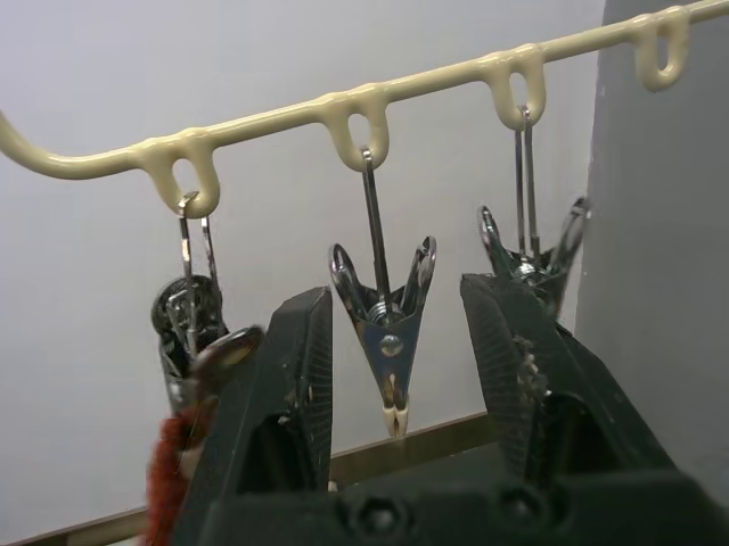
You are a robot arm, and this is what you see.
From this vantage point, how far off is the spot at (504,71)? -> 17.3 centimetres
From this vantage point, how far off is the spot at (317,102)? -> 16.0 centimetres
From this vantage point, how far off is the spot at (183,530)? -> 5.8 centimetres
